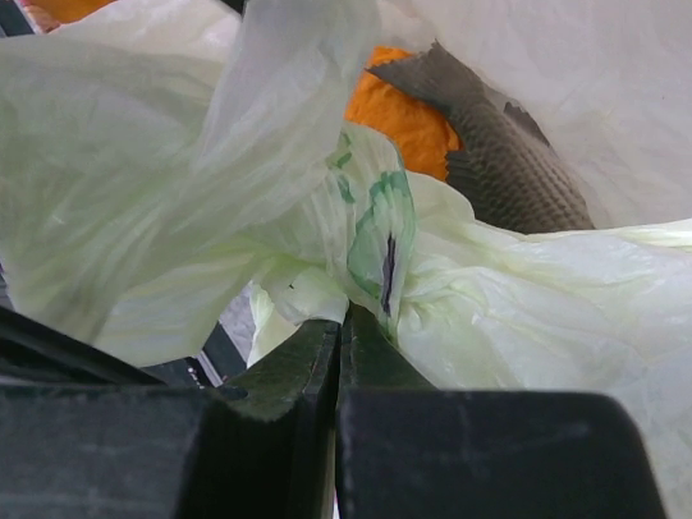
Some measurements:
> ok so pixel (186, 223) and pixel (10, 362), which one is further away from the camera in this shot
Answer in a sentence.
Of pixel (186, 223) and pixel (10, 362), the one sitting further away is pixel (186, 223).
> ok so pixel (495, 240) and pixel (32, 358), which one is further away from the camera in this shot
Answer in a sentence.
Of pixel (495, 240) and pixel (32, 358), the one sitting further away is pixel (495, 240).
> ok so pixel (204, 220) and pixel (182, 442), which one is further away from the camera in this shot
Answer in a sentence.
Of pixel (204, 220) and pixel (182, 442), the one sitting further away is pixel (204, 220).
